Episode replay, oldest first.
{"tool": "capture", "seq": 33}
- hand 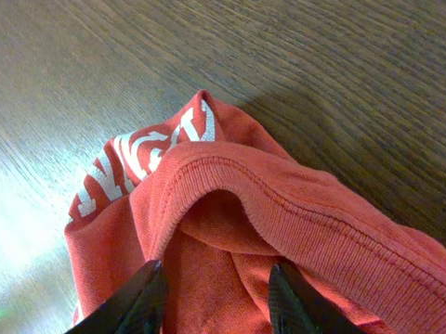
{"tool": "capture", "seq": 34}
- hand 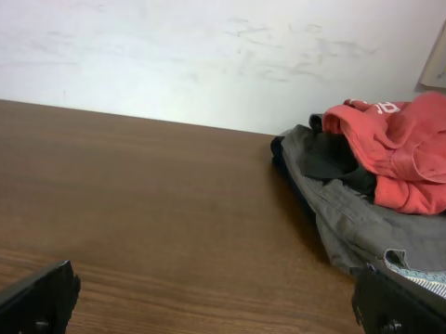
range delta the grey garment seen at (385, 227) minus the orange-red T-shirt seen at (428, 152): -3in
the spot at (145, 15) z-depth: 21in
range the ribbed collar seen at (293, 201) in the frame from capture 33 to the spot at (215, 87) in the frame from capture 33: 4in
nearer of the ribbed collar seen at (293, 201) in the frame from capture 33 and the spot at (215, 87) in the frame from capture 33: The ribbed collar seen at (293, 201) in the frame from capture 33
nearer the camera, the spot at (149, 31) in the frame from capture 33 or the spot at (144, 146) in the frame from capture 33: The spot at (144, 146) in the frame from capture 33
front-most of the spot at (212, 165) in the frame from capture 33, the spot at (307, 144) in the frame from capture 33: The spot at (212, 165) in the frame from capture 33
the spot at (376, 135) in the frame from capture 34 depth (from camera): 14in
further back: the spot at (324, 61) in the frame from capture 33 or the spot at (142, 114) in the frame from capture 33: The spot at (142, 114) in the frame from capture 33
